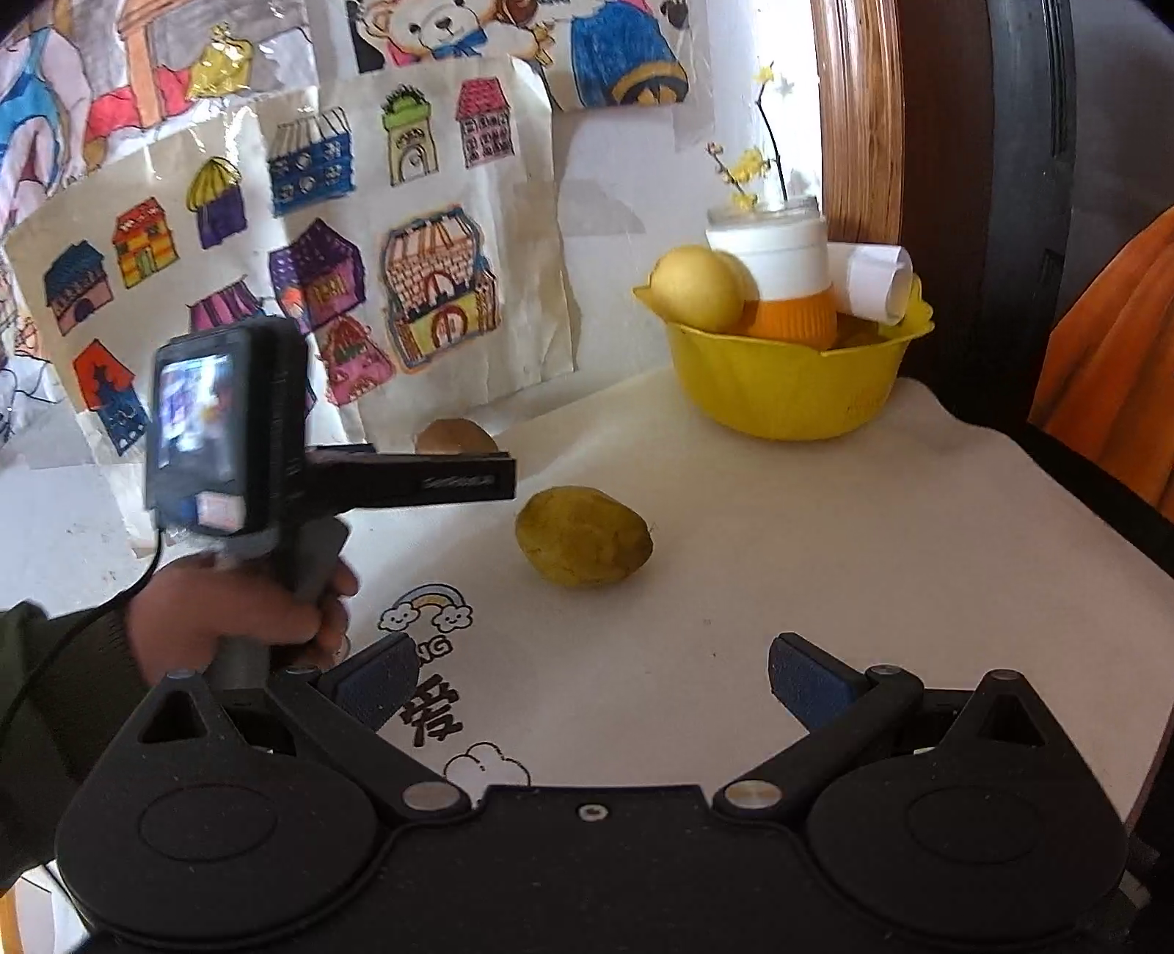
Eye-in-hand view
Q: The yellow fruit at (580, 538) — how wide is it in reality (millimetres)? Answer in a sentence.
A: The real width of the yellow fruit at (580, 538) is roughly 70 mm.
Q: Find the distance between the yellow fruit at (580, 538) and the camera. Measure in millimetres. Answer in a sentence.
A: The scene depth at the yellow fruit at (580, 538) is 277 mm.
